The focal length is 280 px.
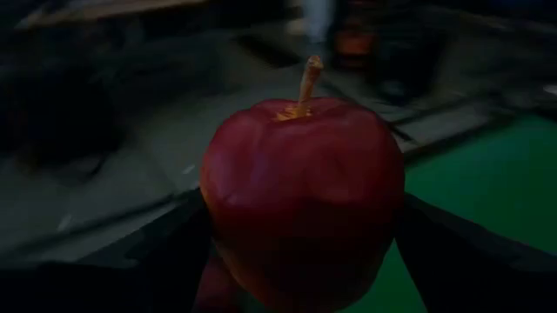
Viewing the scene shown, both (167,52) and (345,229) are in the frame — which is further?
(167,52)

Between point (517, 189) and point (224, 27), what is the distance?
13.848 ft

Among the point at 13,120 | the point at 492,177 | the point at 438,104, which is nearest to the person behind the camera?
the point at 492,177

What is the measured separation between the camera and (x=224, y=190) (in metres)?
0.087

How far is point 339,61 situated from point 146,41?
6.436 ft

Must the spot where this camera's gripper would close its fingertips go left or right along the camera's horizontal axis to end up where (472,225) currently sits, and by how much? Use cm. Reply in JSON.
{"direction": "right", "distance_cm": 4.3}

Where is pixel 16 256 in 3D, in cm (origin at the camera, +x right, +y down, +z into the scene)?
(-137.5, 50.8, 145.2)

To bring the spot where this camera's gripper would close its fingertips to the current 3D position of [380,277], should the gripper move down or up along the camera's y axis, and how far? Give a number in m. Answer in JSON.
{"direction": "down", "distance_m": 0.126}

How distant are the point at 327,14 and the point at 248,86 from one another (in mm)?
1461

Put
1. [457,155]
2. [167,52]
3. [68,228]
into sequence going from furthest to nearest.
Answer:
[167,52]
[68,228]
[457,155]

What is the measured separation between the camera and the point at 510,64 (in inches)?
109.63

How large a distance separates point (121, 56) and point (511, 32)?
157.63 inches

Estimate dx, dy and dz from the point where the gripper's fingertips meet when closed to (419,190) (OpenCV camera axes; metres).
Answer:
(0.216, 0.032, 0.345)

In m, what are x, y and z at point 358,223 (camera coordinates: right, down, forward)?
(0.023, 0.019, 0.084)

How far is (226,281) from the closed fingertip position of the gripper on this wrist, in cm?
21.5

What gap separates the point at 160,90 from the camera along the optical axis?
2.850 m

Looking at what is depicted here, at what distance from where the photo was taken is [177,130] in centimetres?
228.7

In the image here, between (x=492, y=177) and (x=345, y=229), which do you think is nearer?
(x=345, y=229)

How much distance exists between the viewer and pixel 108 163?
1.982 m

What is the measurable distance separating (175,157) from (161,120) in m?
0.589

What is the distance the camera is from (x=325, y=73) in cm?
294.0

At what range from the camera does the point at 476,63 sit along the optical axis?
2871mm

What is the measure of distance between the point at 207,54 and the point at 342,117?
367.8cm

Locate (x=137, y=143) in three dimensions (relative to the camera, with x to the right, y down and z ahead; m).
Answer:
(-1.107, -0.119, 2.164)

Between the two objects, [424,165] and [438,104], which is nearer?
[424,165]

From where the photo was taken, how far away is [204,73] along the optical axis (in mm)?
3154

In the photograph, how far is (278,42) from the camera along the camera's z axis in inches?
148.81
